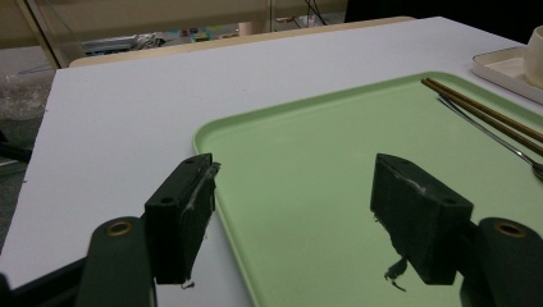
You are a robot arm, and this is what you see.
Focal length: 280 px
Prompt: Distance from the green tray at pixel (307, 140) to the surface at (18, 173)? Roughly is fine.
Response: 148 cm.

Prompt: Estimate how far from the lens the green tray at pixel (307, 140) is. Roughly is fine.
Response: 30 cm.

Prompt: Estimate the camera's range to the surface at (279, 204). Roughly is fine.
Response: 24 cm.

Prompt: Guess how far the surface at (36, 32) is from the lens. Roughly is fine.
Response: 136 cm.

